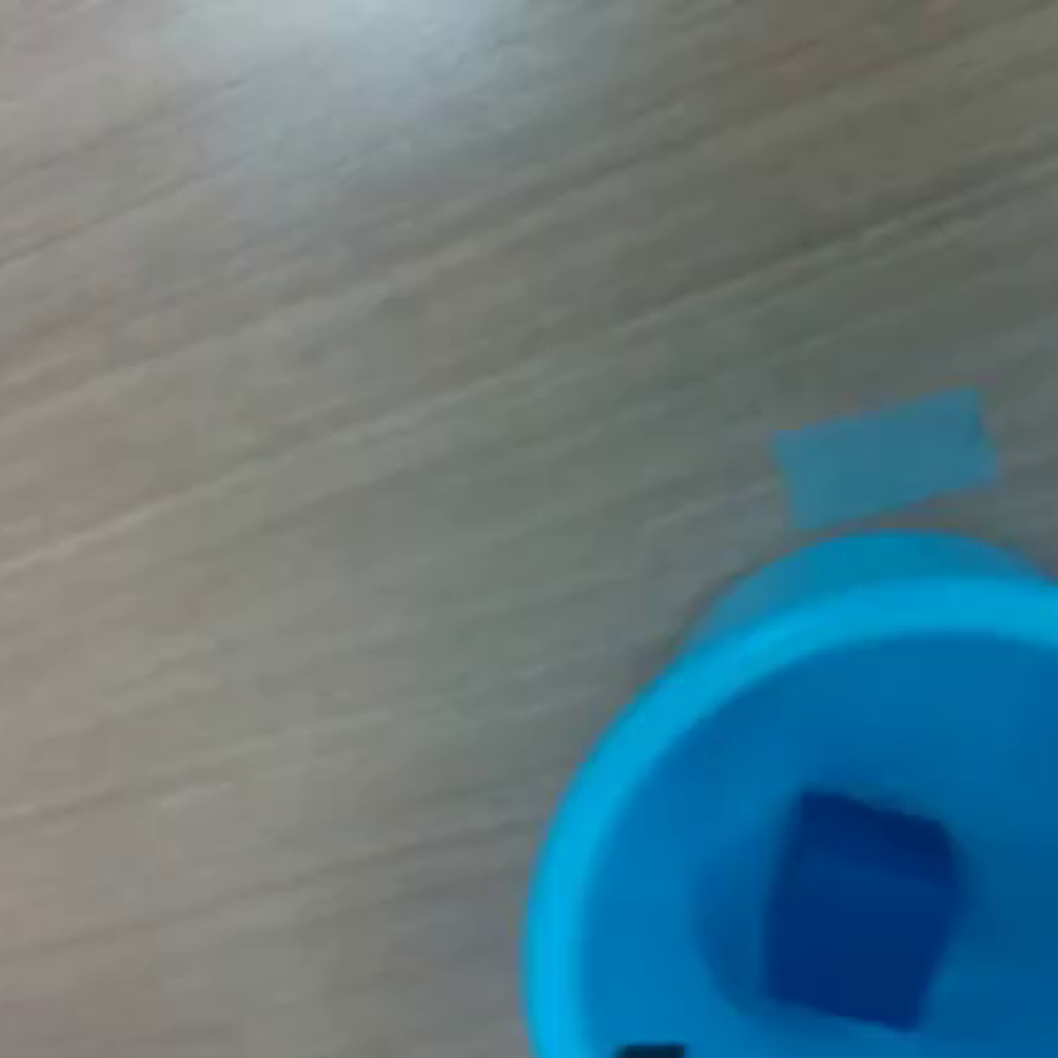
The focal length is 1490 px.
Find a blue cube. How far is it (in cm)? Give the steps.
Position in the image: (866, 897)
Opposite edges: (834, 1016), (889, 813)
Apparent span = √((889 − 834)² + (1016 − 813)²) = 210 px
True span ≈ 3.5 cm
Distance from the camera = focal length × true span / apparent span = 1490 × 3.5 / 210 = 24.8 cm
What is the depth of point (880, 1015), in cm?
22.9
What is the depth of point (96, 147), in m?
0.23
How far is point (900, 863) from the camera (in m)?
0.23
